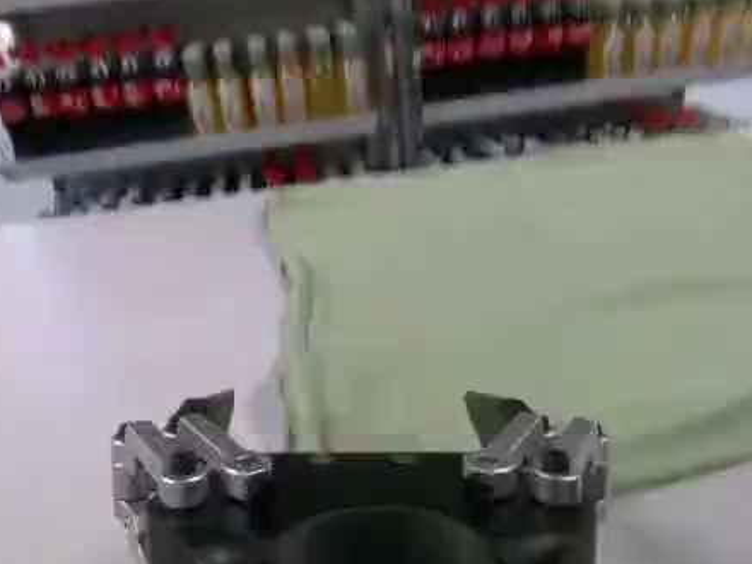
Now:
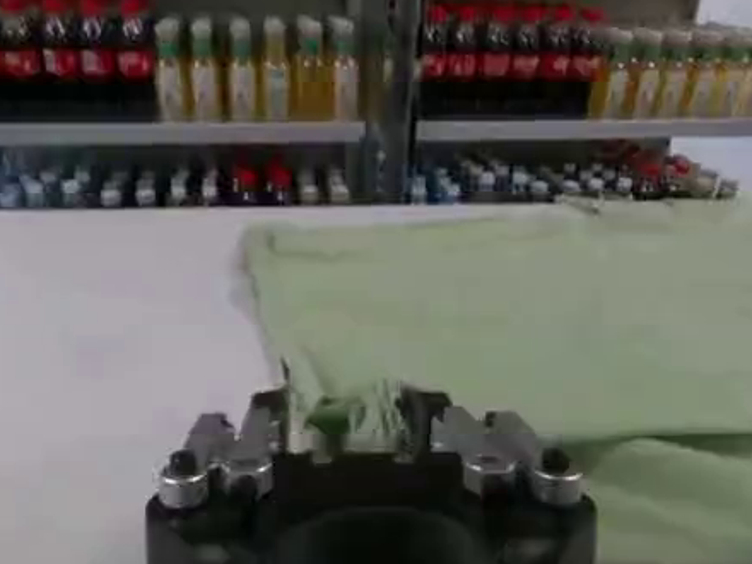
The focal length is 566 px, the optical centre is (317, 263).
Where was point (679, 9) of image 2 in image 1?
out of view
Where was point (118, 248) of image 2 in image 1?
[169, 229]
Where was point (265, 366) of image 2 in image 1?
[276, 286]
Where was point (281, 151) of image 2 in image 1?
[306, 149]
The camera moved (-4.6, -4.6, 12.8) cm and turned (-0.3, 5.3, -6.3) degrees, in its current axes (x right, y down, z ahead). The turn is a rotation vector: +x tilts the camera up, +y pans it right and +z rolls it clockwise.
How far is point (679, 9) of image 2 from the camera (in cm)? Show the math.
Match in image 1: out of view, so can't triangulate
Depth by eye ≈ 156.4 cm
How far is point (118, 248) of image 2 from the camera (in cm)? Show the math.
Match in image 1: (169, 229)
Lens distortion: small
Corrected for the turn = (169, 229) rotated by (0.3, -5.3, 6.3) degrees = (117, 206)
Parallax in y = 206 − 248 = -42 px
Pixels from centre = 206 − 263 = -57 px
Depth = (focal length × move down − pixels from centre × move ahead) ÷ parallax = (566 × (-4.6) − (-57) × 12.8) ÷ (-42) = (-2603.6 − (-729.6)) ÷ (-42) = -1874 ÷ (-42) = 44.6 cm
